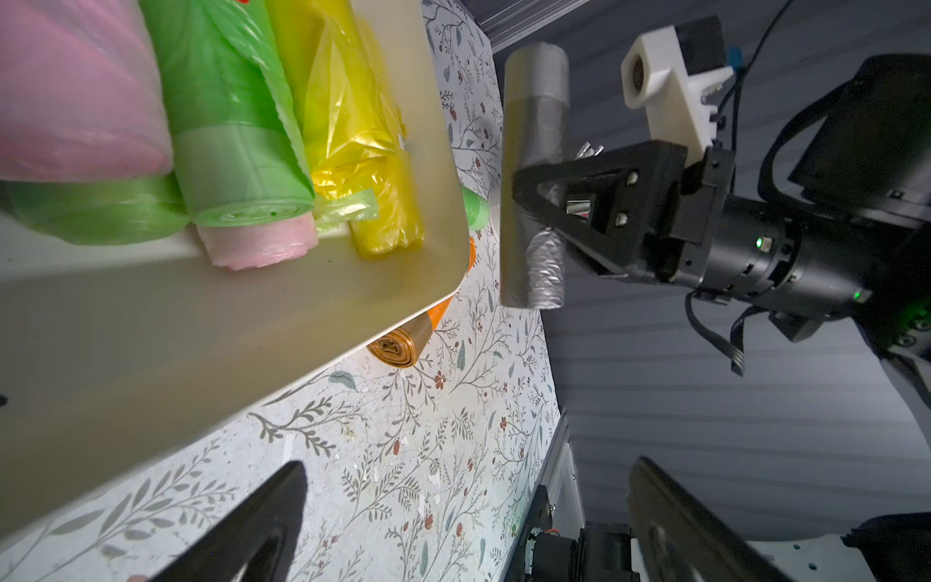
Horizontally, is the gripper to the left or right of the grey roll @ x=538, y=65 in the frame?
Answer: left
Compared with the grey roll @ x=538, y=65, which side is the green roll @ x=240, y=160 on in the image, left or right?
Answer: left
In camera depth, does carrying the grey roll @ x=538, y=65 to the green roll @ x=240, y=160 take it farther from the lens or closer to the lens?
Answer: closer
To place the green roll @ x=240, y=160 at the grey roll @ x=538, y=65, would a person move it down or up in the picture?
Answer: up
